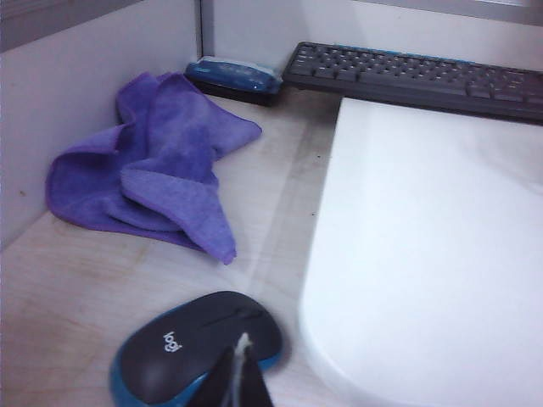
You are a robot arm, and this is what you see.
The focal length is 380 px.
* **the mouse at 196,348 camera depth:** 20.4 centimetres
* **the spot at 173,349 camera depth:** 20.1 centimetres
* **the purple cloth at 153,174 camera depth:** 30.8 centimetres
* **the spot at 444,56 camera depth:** 51.4 centimetres
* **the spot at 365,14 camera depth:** 50.8 centimetres
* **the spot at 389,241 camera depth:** 24.8 centimetres
